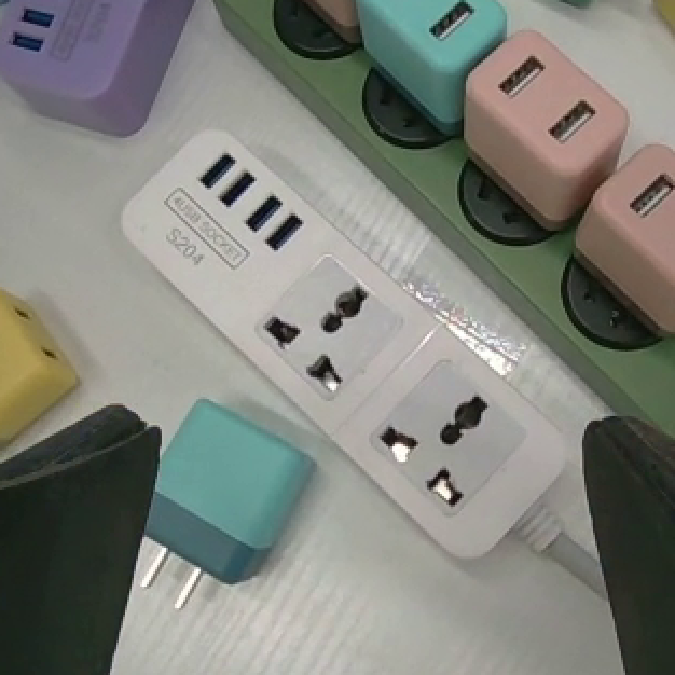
<question>How much is the width of the white power strip? Answer in a sentence.</question>
<answer>I'd put it at 47 mm.</answer>
<question>Looking at this picture, how long is the white power strip? Answer in a sentence.</question>
<answer>It comes to about 156 mm.</answer>
<question>the depth at the white power strip? Tell me briefly.</question>
<answer>Close to 251 mm.</answer>
